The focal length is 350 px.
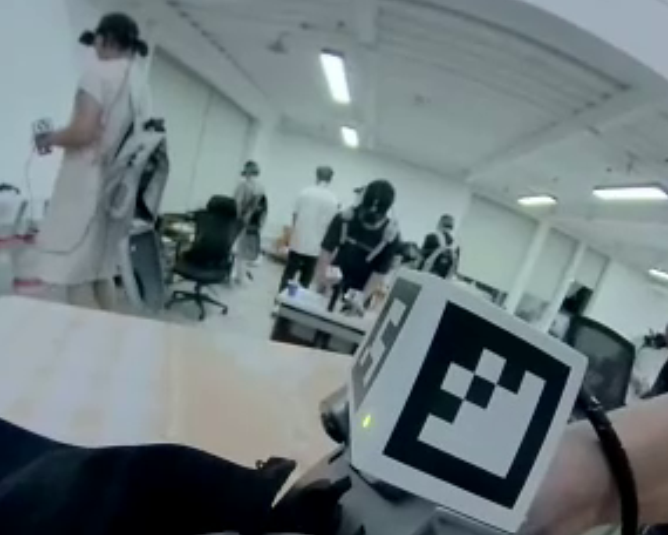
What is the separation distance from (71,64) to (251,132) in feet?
12.46

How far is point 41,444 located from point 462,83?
13.306ft

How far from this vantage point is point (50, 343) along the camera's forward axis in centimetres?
36.4

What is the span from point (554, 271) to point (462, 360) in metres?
7.18

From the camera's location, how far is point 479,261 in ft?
21.05

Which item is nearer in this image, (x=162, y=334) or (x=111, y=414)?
(x=111, y=414)

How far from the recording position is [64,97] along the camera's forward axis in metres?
2.17

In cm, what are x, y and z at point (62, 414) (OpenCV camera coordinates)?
(-26.6, 13.5, 26.0)

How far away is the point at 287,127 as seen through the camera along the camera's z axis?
6.16 metres

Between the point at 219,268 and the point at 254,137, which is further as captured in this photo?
the point at 254,137

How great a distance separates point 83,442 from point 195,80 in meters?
4.82

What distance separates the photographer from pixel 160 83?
3.43 metres

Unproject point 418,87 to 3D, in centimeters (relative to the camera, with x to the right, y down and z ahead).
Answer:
(93.9, -193.0, 387.5)

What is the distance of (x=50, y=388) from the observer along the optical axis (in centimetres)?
28.7

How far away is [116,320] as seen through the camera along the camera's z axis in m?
0.50

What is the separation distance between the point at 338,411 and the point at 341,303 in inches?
76.18

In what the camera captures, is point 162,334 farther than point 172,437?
Yes

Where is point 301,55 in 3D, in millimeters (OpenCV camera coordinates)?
(-265, -2327, 3797)

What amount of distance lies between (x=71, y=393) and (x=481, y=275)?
6.79 meters

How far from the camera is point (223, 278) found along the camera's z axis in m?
3.37

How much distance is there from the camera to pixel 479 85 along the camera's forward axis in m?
3.35

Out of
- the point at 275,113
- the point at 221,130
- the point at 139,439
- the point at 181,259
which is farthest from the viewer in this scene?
the point at 275,113

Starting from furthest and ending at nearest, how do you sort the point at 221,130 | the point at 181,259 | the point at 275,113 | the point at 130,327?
1. the point at 275,113
2. the point at 221,130
3. the point at 181,259
4. the point at 130,327
